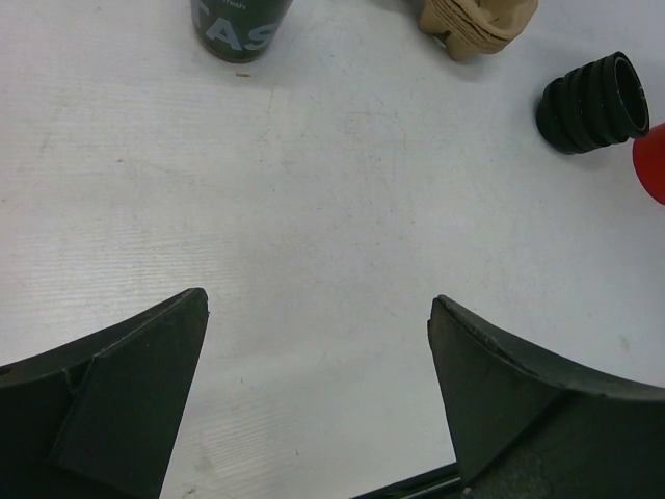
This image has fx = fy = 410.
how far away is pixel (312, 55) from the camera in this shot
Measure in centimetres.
about 37.0 cm
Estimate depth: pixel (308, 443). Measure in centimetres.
about 29.9 cm
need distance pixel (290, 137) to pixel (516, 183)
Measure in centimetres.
about 24.7 cm
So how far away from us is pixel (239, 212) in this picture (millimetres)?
about 316 mm
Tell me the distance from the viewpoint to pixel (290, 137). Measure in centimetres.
about 34.5 cm
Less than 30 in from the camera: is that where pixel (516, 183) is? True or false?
true
